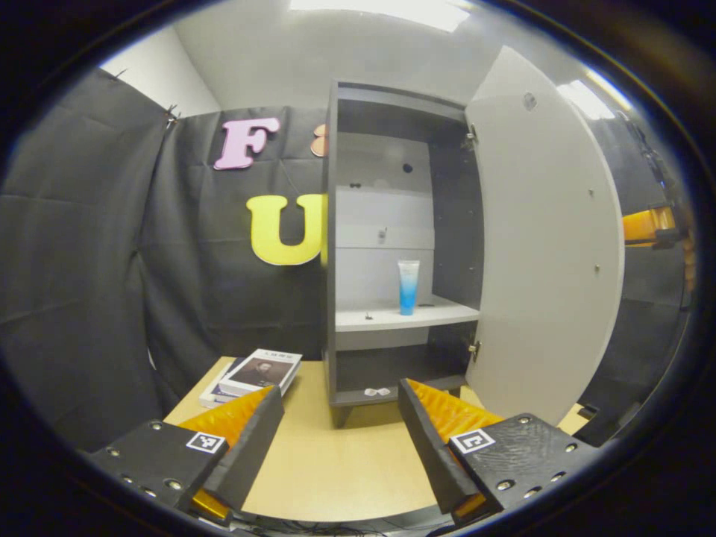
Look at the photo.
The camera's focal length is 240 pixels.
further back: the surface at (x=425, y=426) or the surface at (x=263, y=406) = the surface at (x=263, y=406)
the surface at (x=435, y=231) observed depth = 88.0 centimetres
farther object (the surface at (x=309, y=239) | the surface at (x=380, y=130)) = the surface at (x=309, y=239)
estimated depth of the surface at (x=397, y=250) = 86.2 centimetres
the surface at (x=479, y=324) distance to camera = 58.3 centimetres
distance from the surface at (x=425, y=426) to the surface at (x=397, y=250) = 79.9 centimetres
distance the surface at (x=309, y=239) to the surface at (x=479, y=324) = 75.8 centimetres
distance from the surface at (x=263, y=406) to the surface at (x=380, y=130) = 93.7 centimetres
